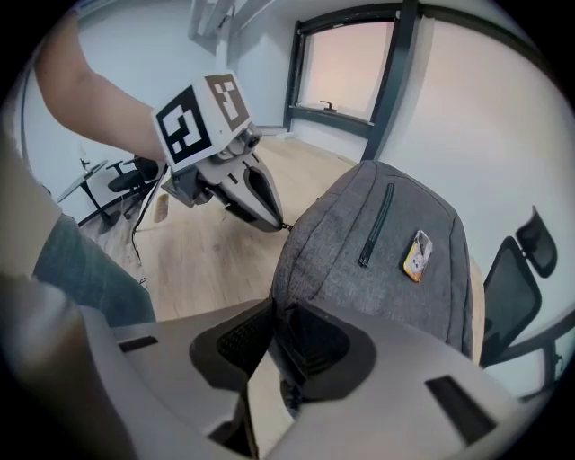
Which is the more faraway one, the spot at pixel (166, 281) or the spot at pixel (360, 321)?
The spot at pixel (166, 281)

is the spot at pixel (281, 220) more distant from the lens than the spot at pixel (296, 207)
No

For the spot at pixel (207, 297) and the spot at pixel (221, 228), which is farther from the camera?
The spot at pixel (221, 228)

Distance of the spot at pixel (280, 236) from camera < 0.4 m?
Yes

Find the real distance, not the image one, between the spot at pixel (280, 236) and the spot at pixel (221, 228). Answer in m.
About 0.100 m

What is the Euclidean distance between the spot at pixel (207, 297) and the spot at pixel (281, 220)? Answer in m.
About 0.139 m

